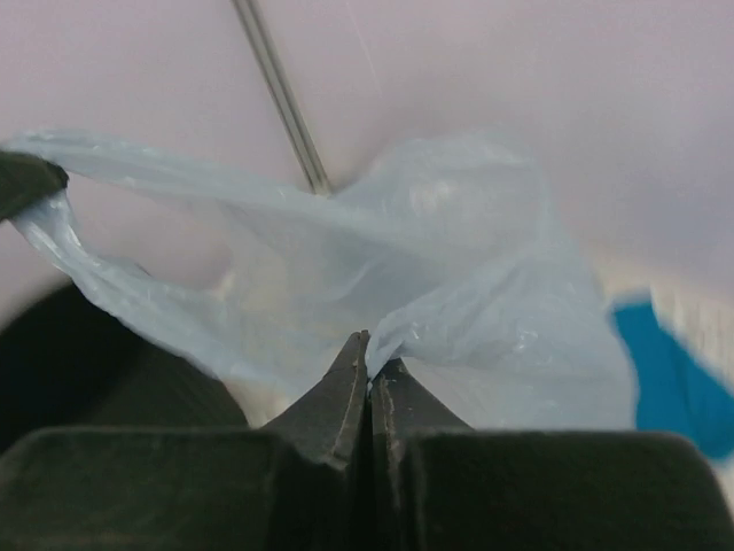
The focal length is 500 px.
Query: 50 inches — is point [603, 122] closer than that to the camera?
Result: yes
Query: how far away is point [203, 52] from point [125, 216]
I need it in inches.
Result: Point [125, 216] and point [203, 52] sit about 11.3 inches from each other.
Query: between point [664, 194] and point [203, 52] which is further from camera
Result: As for point [664, 194] and point [203, 52], the farther away is point [203, 52].
Query: Depth to point [615, 226], please. I need it in inches.
Result: Seen from the camera, point [615, 226] lies at a depth of 26.4 inches.
